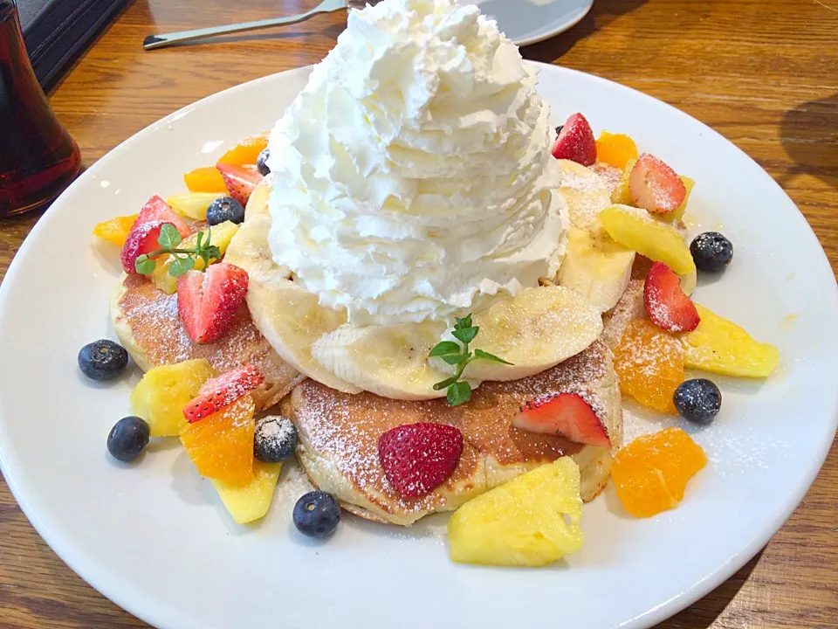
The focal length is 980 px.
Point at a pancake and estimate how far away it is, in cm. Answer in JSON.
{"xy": [477, 423], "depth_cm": 30.9}
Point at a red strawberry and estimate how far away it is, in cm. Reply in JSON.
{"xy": [564, 418], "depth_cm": 30.1}
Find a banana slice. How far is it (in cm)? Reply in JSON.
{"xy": [284, 304], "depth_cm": 32.9}
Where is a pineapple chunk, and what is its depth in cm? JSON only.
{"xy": [521, 520], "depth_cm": 28.0}
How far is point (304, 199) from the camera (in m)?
0.321
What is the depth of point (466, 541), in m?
0.283
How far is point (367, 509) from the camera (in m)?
0.299
